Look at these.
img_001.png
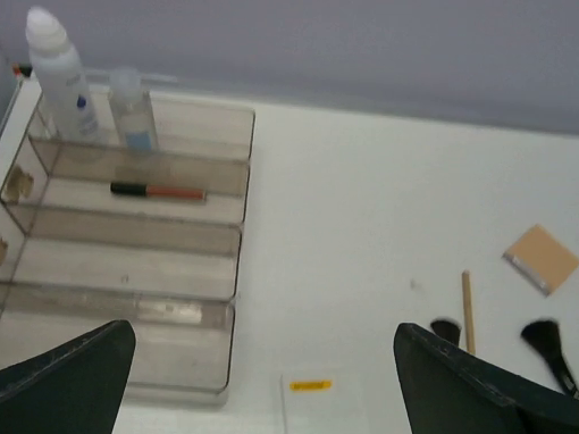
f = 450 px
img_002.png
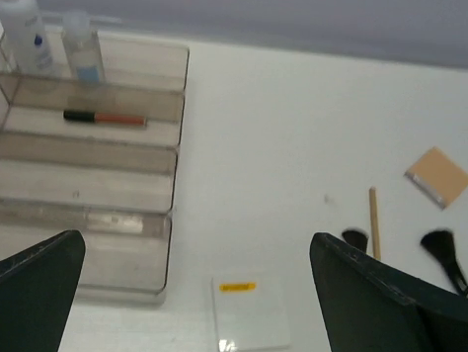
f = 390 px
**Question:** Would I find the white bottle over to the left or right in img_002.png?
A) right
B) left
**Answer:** B) left

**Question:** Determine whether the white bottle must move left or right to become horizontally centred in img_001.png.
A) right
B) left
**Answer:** A) right

